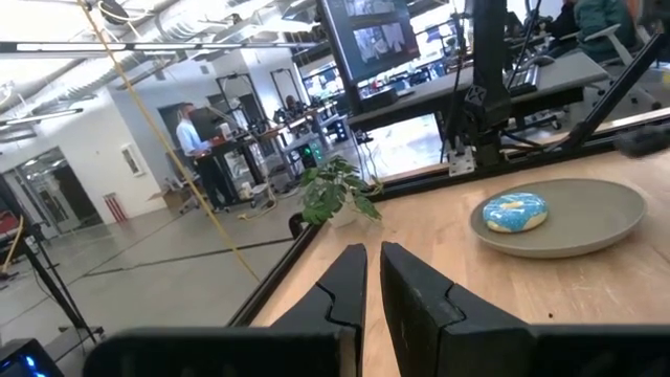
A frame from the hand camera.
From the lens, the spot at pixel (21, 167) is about 464 cm away.
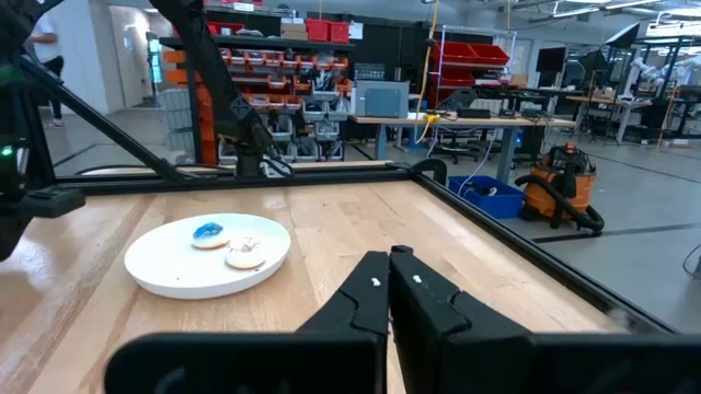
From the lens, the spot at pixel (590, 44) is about 509 cm away.
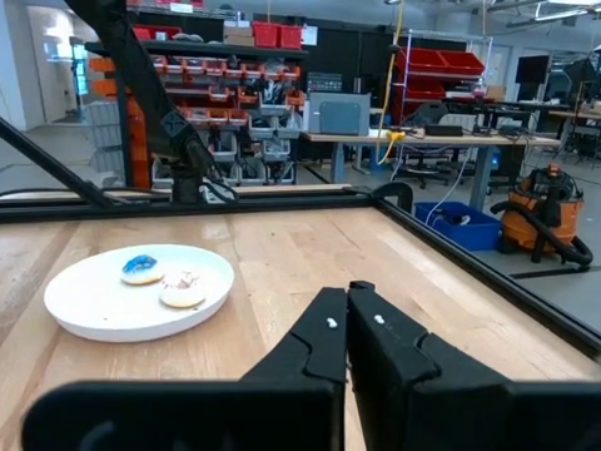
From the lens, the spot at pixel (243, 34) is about 235 cm away.
